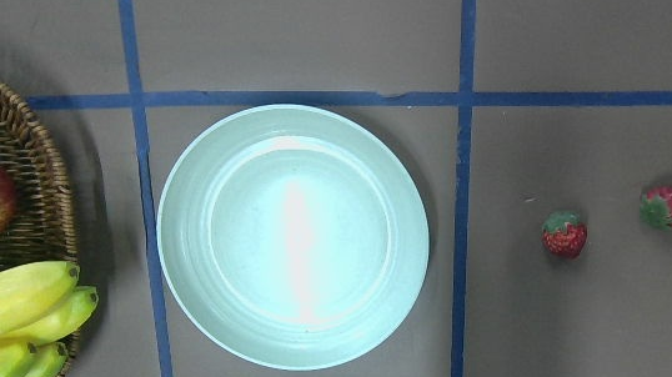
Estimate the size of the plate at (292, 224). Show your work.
Real size ~ 19.7 cm
Opposite edges: (158, 237), (427, 237)
Apparent size = 427 - 158 = 269 px
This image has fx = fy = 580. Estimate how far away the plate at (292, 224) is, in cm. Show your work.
Depth = focal length * real size / apparent size = 580 * 19.7 / 269 = 42.5 cm
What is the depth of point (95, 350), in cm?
47.8
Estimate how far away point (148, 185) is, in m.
0.440
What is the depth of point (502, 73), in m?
0.414
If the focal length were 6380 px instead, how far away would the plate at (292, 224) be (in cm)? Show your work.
Depth = focal length * real size / apparent size = 6380 * 19.7 / 269 = 467.2 cm
